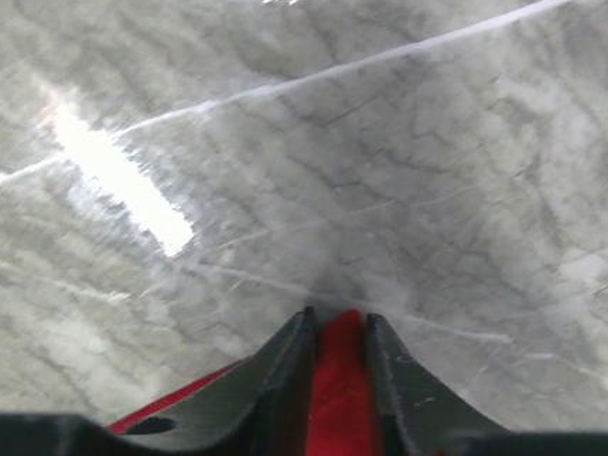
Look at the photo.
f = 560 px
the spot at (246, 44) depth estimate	5in
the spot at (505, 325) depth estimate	6in
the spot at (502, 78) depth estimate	5in
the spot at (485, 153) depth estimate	5in
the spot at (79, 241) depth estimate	6in
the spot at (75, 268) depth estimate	6in
